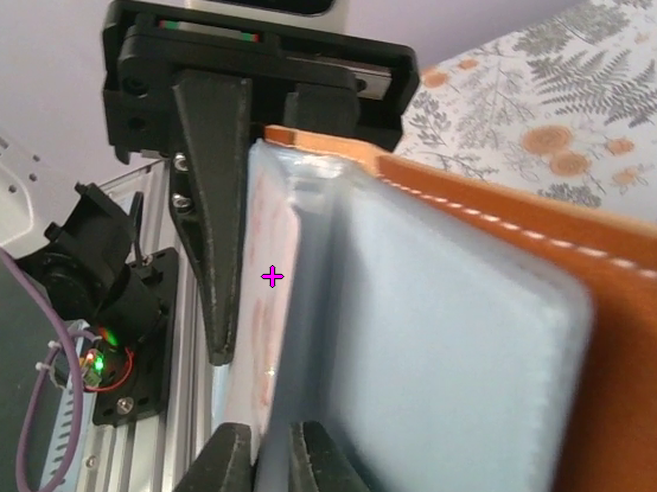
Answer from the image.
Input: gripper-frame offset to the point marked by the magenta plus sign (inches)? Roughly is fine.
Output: 0 inches left, then 1 inch up, then 1 inch forward
